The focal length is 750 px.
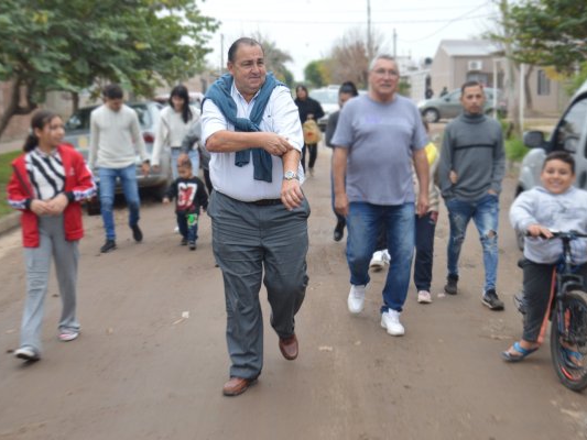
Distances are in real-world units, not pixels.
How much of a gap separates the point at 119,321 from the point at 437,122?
95.1 ft

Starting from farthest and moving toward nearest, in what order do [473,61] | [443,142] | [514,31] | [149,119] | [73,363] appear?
[473,61] > [514,31] > [149,119] > [443,142] > [73,363]

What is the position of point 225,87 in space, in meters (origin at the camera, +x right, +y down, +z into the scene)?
(-0.39, -0.75, 4.23)

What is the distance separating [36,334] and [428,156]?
3.58 meters

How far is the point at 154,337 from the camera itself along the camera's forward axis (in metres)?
5.53

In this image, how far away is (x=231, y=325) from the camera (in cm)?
437

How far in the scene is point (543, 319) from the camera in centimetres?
476

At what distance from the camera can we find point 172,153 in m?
9.77

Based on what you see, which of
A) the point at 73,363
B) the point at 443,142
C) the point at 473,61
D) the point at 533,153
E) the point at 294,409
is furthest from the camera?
the point at 473,61

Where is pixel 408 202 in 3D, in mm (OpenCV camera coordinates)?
(824, -123, 5403)

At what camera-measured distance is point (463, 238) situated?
642 cm

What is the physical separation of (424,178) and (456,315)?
1.26m

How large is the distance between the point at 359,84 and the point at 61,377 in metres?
61.0

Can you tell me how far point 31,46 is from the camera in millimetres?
11706

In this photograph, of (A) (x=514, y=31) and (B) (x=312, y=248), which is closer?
(B) (x=312, y=248)

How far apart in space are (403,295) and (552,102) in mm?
39981

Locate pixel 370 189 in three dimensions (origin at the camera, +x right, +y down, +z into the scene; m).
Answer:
(0.55, -0.22, 5.37)

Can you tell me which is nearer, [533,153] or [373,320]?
[373,320]

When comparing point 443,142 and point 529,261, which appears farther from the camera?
point 443,142

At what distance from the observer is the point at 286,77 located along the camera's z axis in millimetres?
64810

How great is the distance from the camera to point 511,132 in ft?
70.0

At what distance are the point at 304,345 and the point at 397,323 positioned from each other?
0.74m

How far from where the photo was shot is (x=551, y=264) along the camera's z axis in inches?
185
